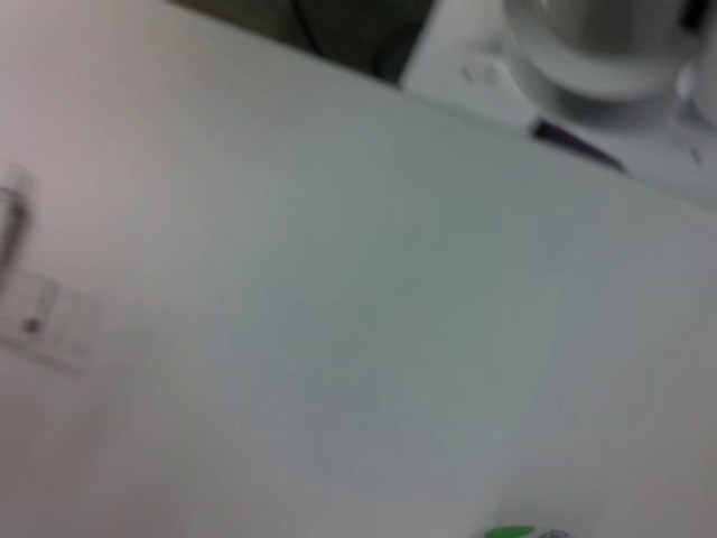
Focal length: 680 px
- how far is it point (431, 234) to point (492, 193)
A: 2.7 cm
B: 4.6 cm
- A
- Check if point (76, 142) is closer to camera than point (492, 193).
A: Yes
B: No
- B
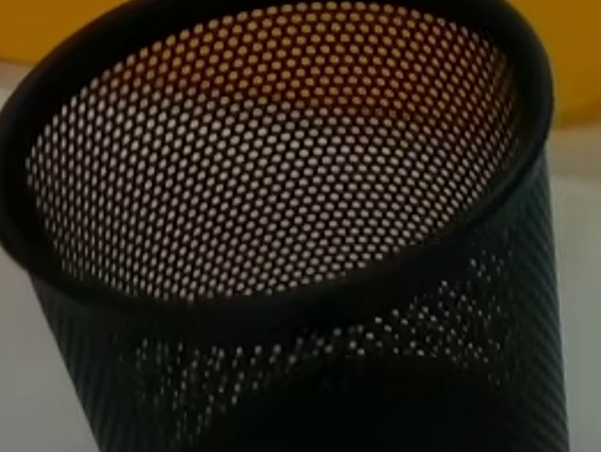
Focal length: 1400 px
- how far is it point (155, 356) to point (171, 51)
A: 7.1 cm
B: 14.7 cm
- A
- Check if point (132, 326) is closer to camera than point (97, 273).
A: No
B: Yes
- B
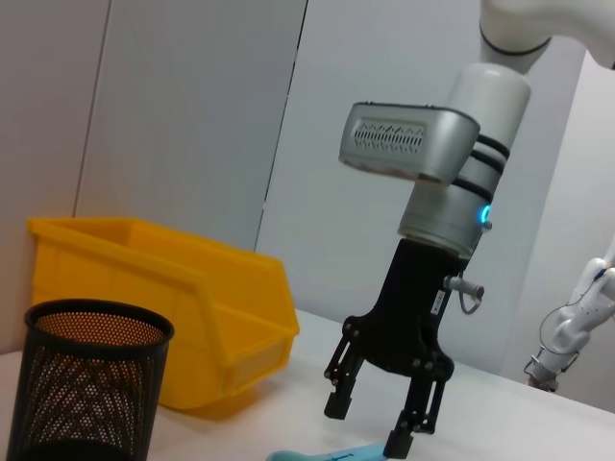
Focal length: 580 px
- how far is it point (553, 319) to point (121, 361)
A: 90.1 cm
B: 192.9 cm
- B
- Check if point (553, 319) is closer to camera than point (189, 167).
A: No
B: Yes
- A
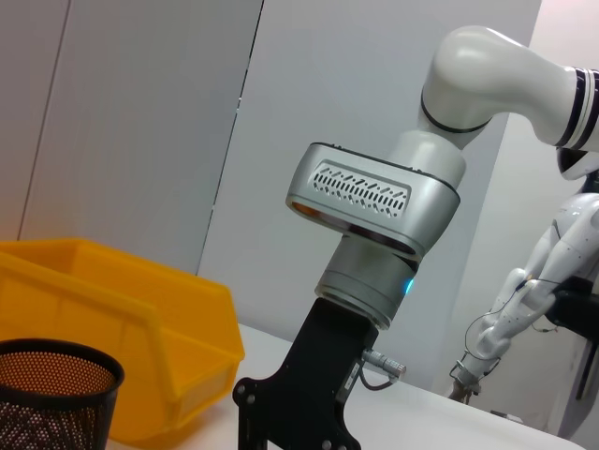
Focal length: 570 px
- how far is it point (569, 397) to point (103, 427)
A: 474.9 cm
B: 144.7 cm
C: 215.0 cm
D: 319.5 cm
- C
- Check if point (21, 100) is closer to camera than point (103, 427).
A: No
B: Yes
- A
